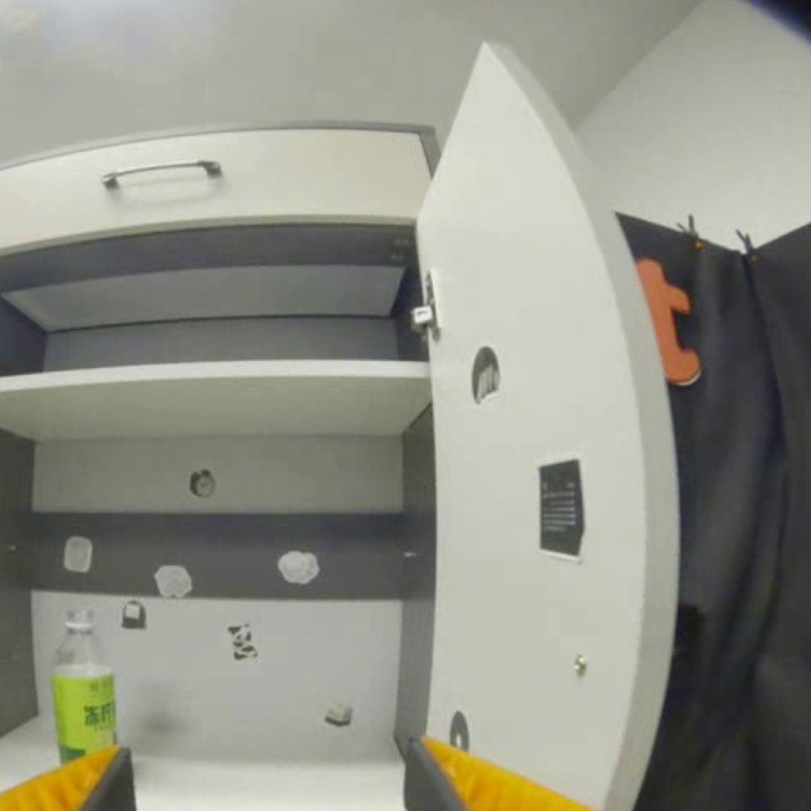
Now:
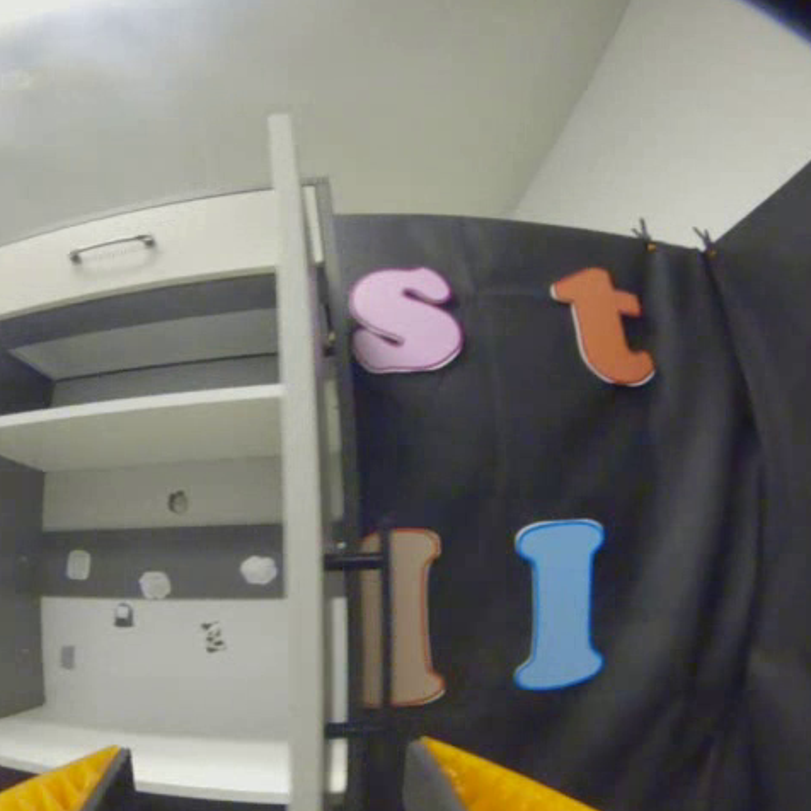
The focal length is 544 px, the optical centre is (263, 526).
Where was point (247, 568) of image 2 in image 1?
[286, 563]
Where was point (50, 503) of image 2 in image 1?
[41, 480]
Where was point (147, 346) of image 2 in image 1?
[176, 296]
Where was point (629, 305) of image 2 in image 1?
[680, 302]
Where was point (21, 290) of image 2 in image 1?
[34, 219]
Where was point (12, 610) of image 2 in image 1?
out of view
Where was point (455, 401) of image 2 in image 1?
hidden
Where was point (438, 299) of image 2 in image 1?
hidden
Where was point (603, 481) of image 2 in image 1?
hidden
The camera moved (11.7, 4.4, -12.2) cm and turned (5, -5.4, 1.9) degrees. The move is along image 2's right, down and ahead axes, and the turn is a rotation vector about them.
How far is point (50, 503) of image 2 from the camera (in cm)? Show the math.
In image 1: (41, 480)
Lens distortion: too large to triangulate
Estimated depth ≈ 86.2 cm
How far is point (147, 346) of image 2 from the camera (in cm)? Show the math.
In image 1: (176, 296)
Lens distortion: too large to triangulate
Estimated depth ≈ 77.1 cm
